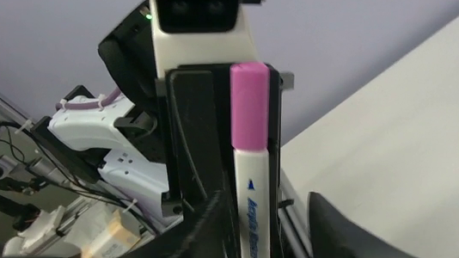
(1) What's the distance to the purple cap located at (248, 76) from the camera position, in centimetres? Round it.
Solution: Around 11 centimetres.
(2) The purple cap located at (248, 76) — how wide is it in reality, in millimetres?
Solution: Around 13 millimetres.
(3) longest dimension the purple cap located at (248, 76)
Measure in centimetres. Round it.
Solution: Around 3 centimetres.
